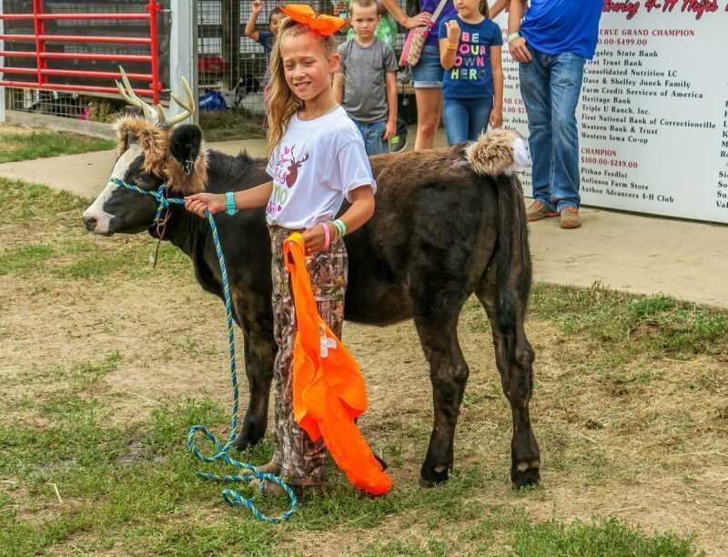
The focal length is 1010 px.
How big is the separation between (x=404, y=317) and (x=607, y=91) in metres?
4.62

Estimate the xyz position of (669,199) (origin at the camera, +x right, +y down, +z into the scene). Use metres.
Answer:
(2.54, -0.66, 8.41)

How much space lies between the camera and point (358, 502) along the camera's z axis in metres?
4.38

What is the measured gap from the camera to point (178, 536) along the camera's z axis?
4.10 meters

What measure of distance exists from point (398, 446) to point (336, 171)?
163cm

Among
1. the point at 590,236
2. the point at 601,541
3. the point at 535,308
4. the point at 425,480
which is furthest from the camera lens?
the point at 590,236

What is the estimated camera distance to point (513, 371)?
4.49 meters

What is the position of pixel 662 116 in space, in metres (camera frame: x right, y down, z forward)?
(2.47, -1.34, 8.36)

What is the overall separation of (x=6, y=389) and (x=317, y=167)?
2.81m

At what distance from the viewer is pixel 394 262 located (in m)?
4.61

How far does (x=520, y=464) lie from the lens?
4.48 meters

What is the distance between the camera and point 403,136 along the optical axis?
9.13 m

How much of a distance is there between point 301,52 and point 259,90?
39.3ft

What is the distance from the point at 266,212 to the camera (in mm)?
4633

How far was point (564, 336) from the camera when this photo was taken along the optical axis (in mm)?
6281

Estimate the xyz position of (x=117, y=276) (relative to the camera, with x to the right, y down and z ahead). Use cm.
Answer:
(-199, -2, 816)

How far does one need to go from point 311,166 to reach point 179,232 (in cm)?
134

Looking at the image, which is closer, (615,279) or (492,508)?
(492,508)

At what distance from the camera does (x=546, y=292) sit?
680 centimetres

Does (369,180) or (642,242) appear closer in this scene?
(369,180)

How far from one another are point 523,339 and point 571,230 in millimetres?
3862

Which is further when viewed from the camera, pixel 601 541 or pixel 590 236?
pixel 590 236

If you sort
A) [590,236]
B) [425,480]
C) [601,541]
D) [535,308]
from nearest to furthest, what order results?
1. [601,541]
2. [425,480]
3. [535,308]
4. [590,236]
